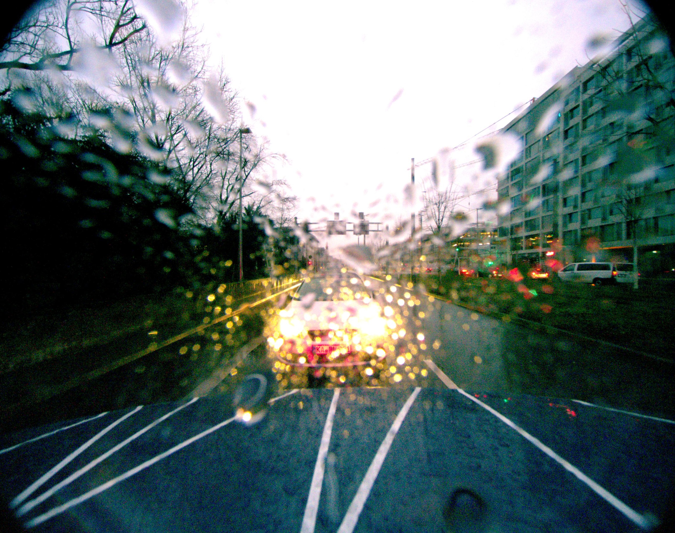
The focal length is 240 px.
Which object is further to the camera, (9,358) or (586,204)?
(586,204)

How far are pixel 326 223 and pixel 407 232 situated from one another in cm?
981

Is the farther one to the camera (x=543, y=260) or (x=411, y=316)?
(x=543, y=260)

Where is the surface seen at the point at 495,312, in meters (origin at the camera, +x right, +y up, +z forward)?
(4.74, -1.31, 7.14)

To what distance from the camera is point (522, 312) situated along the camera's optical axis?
7.14 meters

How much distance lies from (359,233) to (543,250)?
1616 inches

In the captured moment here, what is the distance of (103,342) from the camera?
463 centimetres

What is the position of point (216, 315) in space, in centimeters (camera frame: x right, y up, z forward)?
(-419, -159, 810)

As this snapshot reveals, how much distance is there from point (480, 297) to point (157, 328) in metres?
12.0

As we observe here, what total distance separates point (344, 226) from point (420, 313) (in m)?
22.1

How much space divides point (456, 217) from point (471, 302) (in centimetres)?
620

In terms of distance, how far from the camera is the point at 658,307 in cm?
790

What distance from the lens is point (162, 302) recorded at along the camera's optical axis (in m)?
6.16

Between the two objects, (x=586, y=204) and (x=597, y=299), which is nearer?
(x=597, y=299)

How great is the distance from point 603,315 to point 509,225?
60.2 m

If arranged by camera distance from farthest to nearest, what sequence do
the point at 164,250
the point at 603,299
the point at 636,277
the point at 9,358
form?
the point at 636,277 > the point at 603,299 > the point at 164,250 > the point at 9,358

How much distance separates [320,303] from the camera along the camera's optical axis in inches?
217

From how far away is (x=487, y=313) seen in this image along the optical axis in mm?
7206

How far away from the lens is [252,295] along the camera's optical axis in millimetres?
12431

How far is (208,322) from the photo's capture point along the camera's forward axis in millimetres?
7118

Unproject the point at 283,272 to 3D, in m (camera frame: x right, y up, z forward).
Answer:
(-7.46, -0.39, 32.21)

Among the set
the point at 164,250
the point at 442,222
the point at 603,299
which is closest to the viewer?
the point at 164,250

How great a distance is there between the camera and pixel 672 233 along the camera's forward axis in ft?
88.0
